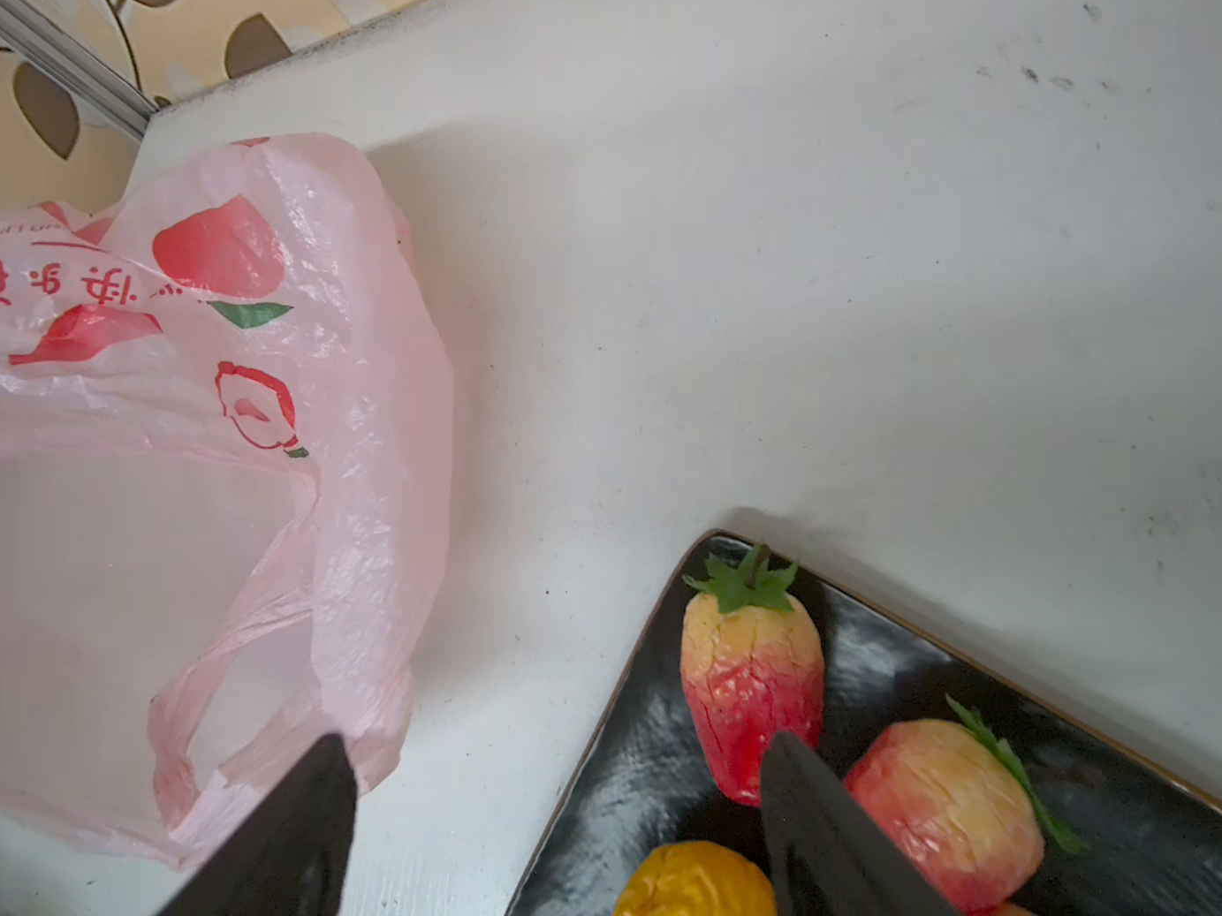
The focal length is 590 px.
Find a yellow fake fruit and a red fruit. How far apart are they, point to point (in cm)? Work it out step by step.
Yellow fake fruit: pixel (698, 908), depth ≈ 18.7 cm
Red fruit: pixel (751, 669), depth ≈ 20.7 cm
Offset across the image ≈ 6.8 cm
Depth offset = 20.7 − 18.7 = 2.0 cm
Distance = √(offset across the image² + depth offset²) = √(6.8² + 2.0²) = 7.1 cm
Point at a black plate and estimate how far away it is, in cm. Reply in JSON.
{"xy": [1187, 893], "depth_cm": 17.6}
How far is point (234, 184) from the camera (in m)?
0.29
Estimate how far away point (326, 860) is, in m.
0.09
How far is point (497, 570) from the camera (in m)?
0.32
